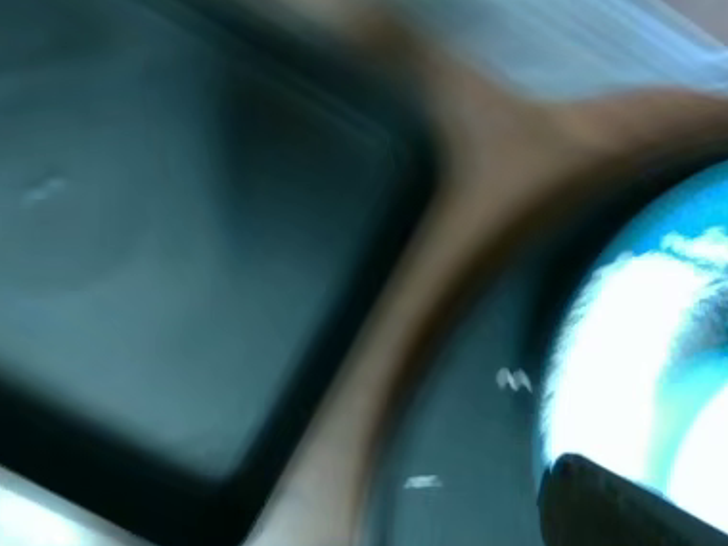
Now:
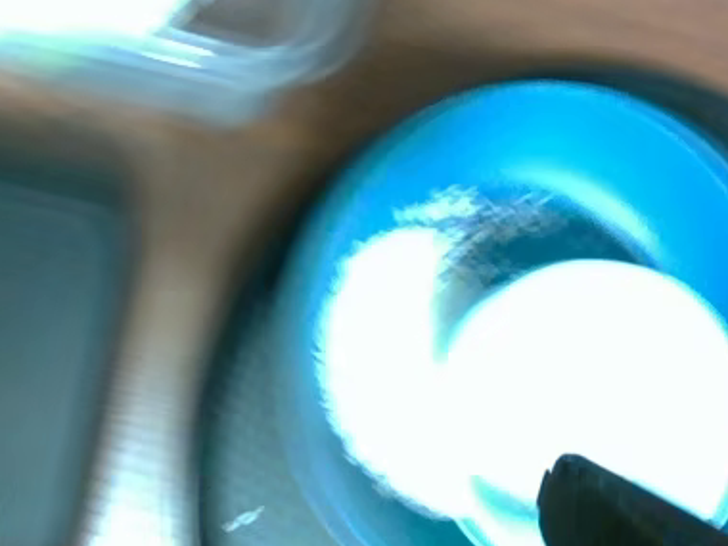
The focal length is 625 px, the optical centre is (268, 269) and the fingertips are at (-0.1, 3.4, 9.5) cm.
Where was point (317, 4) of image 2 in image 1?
out of view
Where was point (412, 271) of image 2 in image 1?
[663, 299]
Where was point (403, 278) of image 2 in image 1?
[652, 303]
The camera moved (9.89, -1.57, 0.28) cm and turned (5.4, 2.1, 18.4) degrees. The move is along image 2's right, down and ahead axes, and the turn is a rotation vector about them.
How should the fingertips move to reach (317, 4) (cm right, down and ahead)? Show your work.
Same point in image 1: out of view, so can't triangulate
Depth by eye ~ 18.9 cm
Right of the camera = (x - centre x) * depth / focal length = (317 - 268) * 18.9 / 625 = 1.5 cm
Down from the camera = (y - centre y) * depth / focal length = (4 - 269) * 18.9 / 625 = -8.0 cm
Offset = (right, down, depth) - fingertips = (1.5, -8.0, 18.9) - (-0.1, 3.4, 9.5) = (1.6, -11.4, 9.4) cm
Is that point where the fingertips would close? no
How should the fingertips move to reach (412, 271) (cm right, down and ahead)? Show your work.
Same point in image 1: (663, 299)
Lens distortion: small
Without the rotation = (663, 299) rotated by (-5.4, -2.1, -18.4) degrees = (631, 236)
Disparity in x = 631 - 412 = 219 px
Pixels from centre = 631 - 268 = 363 px
Depth = (focal length * move right - pixels from centre * move ahead) / disparity = (625 * 9.89 - 363 * 0.28) / 219 = (6181.25 - 101.64) / 219 = 6079.61 / 219 = 27.8 cm
Right of the camera = (x - centre x) * depth / focal length = (412 - 268) * 27.8 / 625 = 6.4 cm
Down from the camera = (y - centre y) * depth / focal length = (271 - 269) * 27.8 / 625 = 0.1 cm
Offset = (right, down, depth) - fingertips = (6.4, 0.1, 27.8) - (-0.1, 3.4, 9.5) = (6.5, -3.3, 18.3) cm
Is that point where the fingertips would close? no
